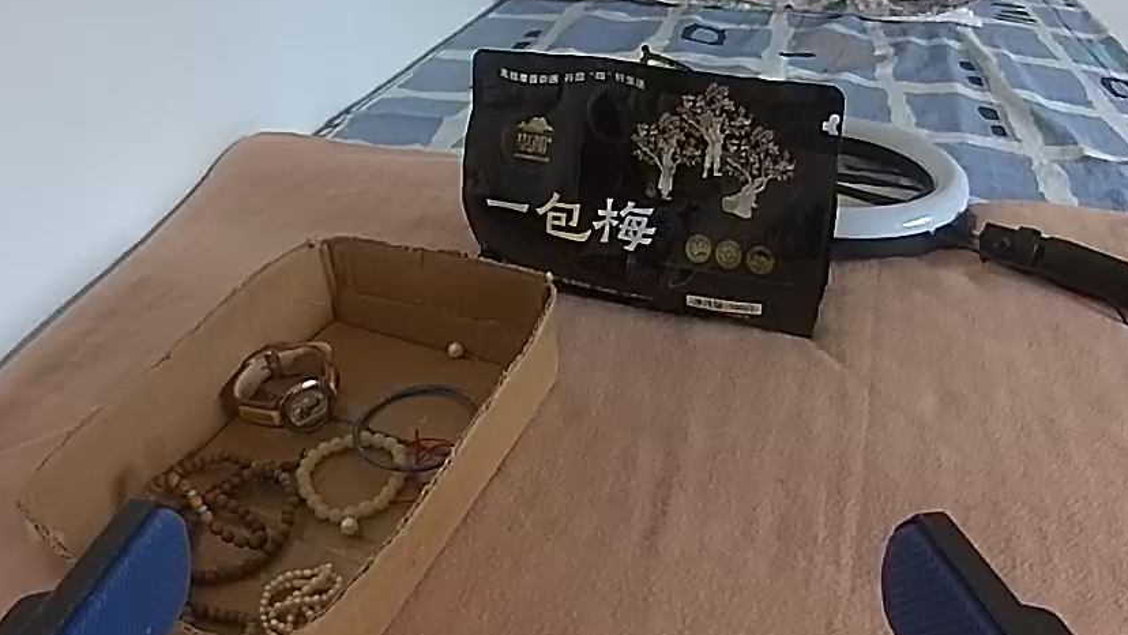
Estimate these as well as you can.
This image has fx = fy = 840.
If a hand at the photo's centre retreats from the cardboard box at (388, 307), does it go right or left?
right
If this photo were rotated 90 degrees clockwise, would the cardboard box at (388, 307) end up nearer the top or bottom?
top
